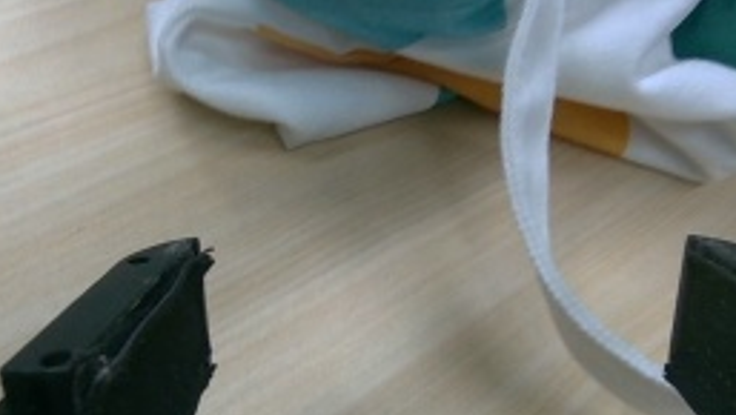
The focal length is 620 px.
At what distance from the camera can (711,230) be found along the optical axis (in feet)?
0.622

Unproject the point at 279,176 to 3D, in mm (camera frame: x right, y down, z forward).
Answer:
(-25, -9, 178)

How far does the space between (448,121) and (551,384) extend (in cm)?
9.0

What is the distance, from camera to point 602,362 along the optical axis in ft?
0.453

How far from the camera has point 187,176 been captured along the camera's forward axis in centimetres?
17.3

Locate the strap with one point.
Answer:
(545, 170)

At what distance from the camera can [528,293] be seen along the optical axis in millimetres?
166

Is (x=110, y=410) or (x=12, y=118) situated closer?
(x=110, y=410)

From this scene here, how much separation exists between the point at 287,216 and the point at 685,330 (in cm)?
10.6

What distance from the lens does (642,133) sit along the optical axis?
0.191 meters

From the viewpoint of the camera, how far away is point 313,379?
0.143m

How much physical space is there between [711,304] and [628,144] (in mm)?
119

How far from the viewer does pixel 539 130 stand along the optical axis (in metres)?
0.140

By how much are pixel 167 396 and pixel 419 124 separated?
13.3cm

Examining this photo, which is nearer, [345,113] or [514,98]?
[514,98]

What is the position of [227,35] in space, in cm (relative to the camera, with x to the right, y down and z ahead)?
(-3.9, -4.8, 17.9)

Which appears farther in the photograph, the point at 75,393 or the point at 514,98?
the point at 514,98

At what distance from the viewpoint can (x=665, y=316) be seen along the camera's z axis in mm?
167
